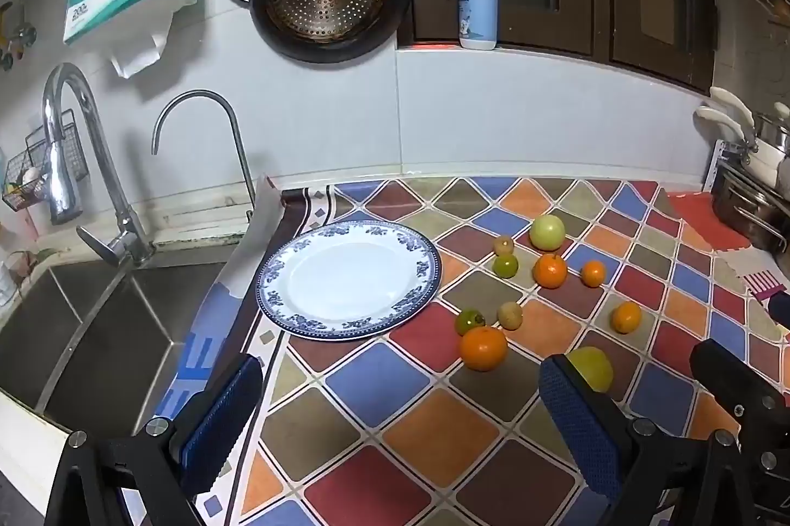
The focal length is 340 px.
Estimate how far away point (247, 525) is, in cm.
17.0
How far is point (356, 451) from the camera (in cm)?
22.8
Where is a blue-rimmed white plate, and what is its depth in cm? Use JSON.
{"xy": [317, 322], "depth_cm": 32.9}
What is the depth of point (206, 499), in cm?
18.2
